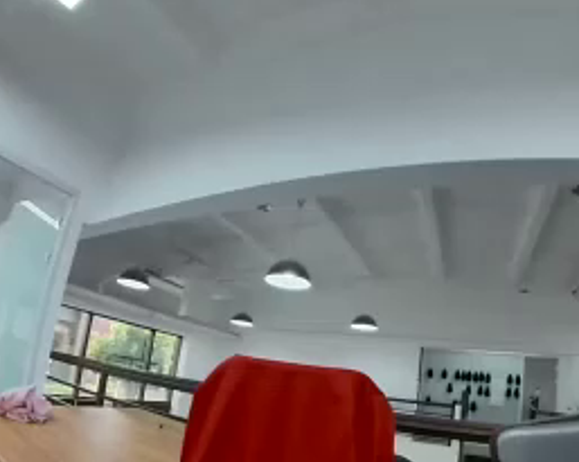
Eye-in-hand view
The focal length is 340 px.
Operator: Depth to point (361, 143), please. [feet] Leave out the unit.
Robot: 6.3
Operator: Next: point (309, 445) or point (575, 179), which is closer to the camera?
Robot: point (309, 445)
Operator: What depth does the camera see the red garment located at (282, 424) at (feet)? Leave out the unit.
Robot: 1.7
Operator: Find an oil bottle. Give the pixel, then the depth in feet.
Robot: Oil bottle not visible
